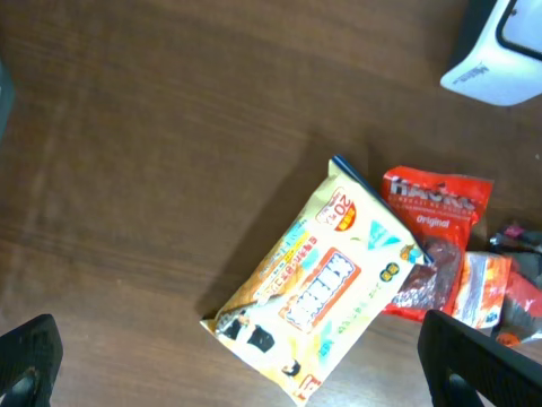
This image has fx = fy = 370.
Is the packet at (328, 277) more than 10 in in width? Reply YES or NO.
NO.
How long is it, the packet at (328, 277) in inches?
7.8
